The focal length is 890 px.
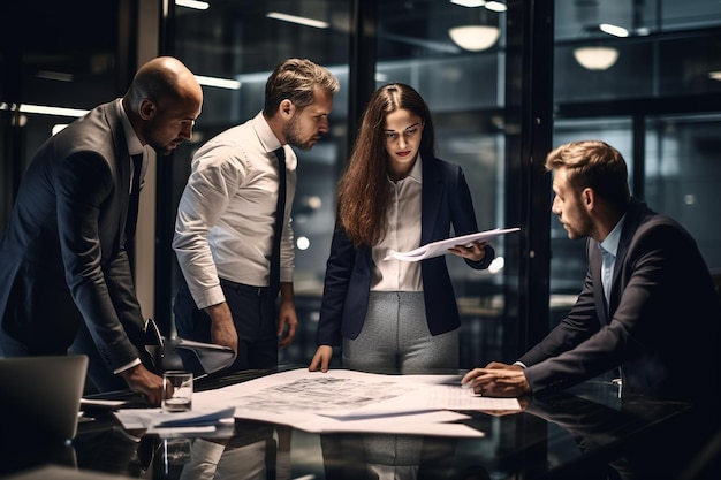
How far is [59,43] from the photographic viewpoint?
4176 millimetres

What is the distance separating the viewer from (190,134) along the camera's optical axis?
2498 millimetres

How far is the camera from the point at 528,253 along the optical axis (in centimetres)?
423

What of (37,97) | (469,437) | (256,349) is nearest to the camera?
(469,437)

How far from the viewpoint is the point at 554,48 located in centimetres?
436

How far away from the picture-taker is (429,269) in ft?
9.33

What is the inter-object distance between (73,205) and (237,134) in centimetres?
100

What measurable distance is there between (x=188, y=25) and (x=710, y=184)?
9.05ft

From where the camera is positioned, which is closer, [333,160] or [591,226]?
[591,226]

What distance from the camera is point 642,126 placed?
4.31 m

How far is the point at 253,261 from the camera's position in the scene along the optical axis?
9.84ft

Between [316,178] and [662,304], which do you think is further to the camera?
[316,178]

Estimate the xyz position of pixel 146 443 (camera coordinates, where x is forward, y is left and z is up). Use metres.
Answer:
(1.60, 0.38, -0.37)

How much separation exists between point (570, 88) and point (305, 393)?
2859mm

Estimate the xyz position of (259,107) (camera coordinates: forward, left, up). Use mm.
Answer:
(5168, 583, 766)

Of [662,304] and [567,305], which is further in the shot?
[567,305]

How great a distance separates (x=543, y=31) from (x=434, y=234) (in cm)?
180

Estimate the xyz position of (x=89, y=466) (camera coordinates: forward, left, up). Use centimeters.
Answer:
(144, 44, -36)

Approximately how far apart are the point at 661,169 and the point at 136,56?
8.57ft

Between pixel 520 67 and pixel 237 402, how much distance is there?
2808 mm

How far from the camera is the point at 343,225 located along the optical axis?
285 centimetres

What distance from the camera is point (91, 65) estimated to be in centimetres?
433

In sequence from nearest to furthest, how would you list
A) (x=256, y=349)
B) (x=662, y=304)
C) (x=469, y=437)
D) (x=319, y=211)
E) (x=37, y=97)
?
(x=469, y=437), (x=662, y=304), (x=256, y=349), (x=37, y=97), (x=319, y=211)
